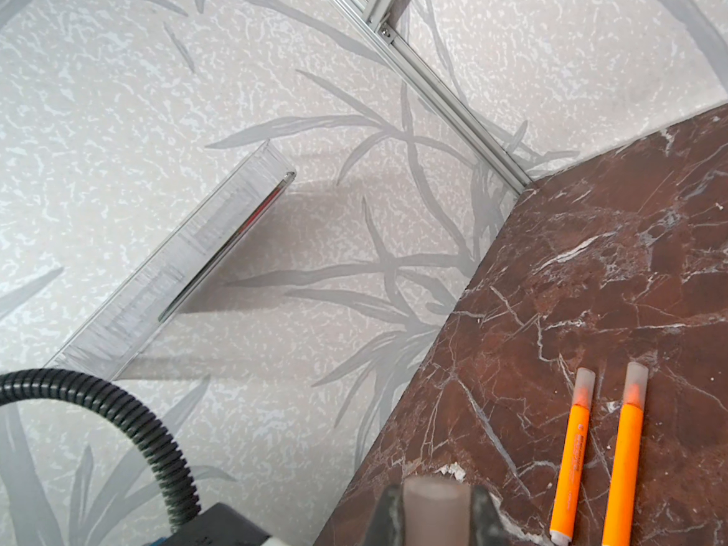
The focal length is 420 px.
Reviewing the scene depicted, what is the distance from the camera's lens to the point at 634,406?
28.7 centimetres

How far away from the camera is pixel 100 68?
2.100 feet

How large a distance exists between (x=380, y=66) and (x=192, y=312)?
0.49 metres

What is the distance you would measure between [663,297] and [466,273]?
44.4 centimetres

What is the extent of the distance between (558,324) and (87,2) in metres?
0.74

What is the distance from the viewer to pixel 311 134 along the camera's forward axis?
713 millimetres

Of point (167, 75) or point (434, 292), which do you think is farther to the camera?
point (434, 292)

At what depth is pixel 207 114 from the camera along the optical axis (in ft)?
2.21

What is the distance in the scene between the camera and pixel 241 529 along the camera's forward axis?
0.453ft

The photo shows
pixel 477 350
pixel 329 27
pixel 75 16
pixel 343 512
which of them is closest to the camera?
pixel 477 350

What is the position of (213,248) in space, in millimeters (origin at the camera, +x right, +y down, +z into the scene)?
(-181, -29, 563)

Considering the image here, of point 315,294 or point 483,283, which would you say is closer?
point 483,283

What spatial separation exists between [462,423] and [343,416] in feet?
0.89

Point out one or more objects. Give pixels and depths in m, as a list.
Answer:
- capped orange pen [574, 456]: 0.309 m

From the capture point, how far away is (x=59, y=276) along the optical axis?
61.8cm

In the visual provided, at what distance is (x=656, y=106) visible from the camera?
0.51m

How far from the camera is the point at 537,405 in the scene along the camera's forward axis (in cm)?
39.3

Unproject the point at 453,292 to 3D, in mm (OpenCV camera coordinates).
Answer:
(169, 35, 764)
